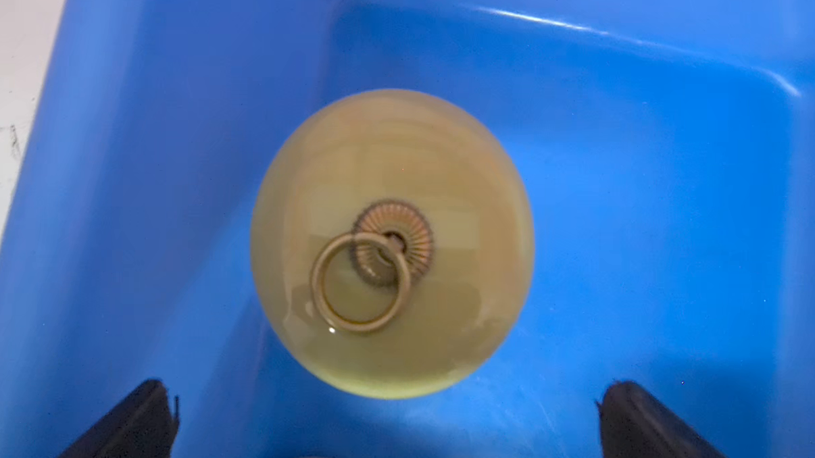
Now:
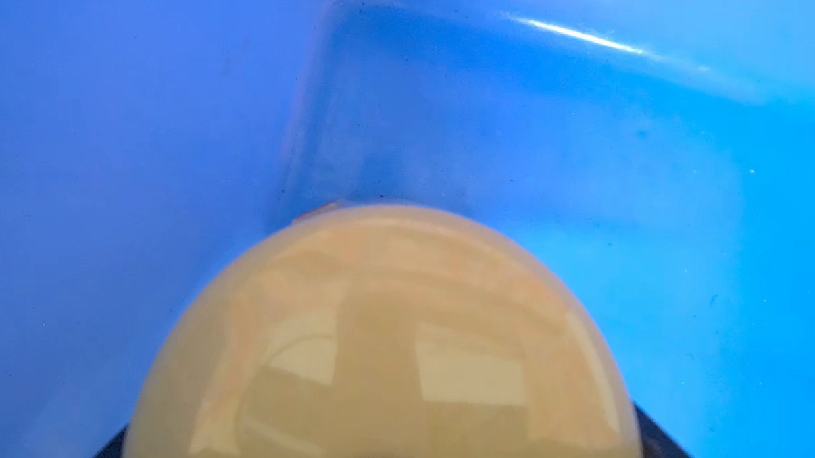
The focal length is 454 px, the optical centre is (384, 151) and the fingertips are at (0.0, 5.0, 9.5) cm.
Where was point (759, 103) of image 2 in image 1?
[649, 54]
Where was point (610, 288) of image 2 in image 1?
[560, 180]
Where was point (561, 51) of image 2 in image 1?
[502, 25]
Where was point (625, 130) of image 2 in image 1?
[553, 78]
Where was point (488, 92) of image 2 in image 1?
[452, 55]
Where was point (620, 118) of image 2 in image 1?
[549, 70]
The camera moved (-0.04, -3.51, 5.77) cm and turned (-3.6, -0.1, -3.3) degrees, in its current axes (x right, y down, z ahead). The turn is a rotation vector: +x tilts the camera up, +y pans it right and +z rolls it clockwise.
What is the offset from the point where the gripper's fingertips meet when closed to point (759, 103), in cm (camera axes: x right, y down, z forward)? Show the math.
Match in image 1: (649, 54)
Lens distortion: small
Corrected for the turn = (649, 54) rotated by (3.6, 0.1, 3.3) degrees = (660, 39)
Disparity in x = 660 − 759 = -99 px
Pixels from centre = 660 − 384 = 276 px
Depth = (focal length × move right − pixels from centre × move ahead) / disparity = (454 × (-0.04) − 276 × 5.77) / (-99) = (-18.16 − 1592.52) / (-99) = -1610.68 / (-99) = 16.3 cm
Right of the camera = (x − centre x) × depth / focal length = (759 − 384) × 16.3 / 454 = 13.5 cm
Down from the camera = (y − centre y) × depth / focal length = (103 − 151) × 16.3 / 454 = -1.7 cm
From the fingertips = (right, down, depth) − fingertips = (13.5, -1.7, 16.3) − (0.0, 5.0, 9.5) = (13.5, -6.7, 6.8) cm
Between the fingers? no
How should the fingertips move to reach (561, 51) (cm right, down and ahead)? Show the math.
Match in image 1: (502, 25)
Lens distortion: small, but non-square pixels can throw off triangulation
Depth by eye ≈ 15.9 cm
Right of the camera ≈ 6.2 cm
Down from the camera ≈ -3.3 cm
From the fingertips = (right, down, depth) − fingertips = (6.2, -3.3, 15.9) − (0.0, 5.0, 9.5) = (6.2, -8.3, 6.4) cm
Between the fingers? no
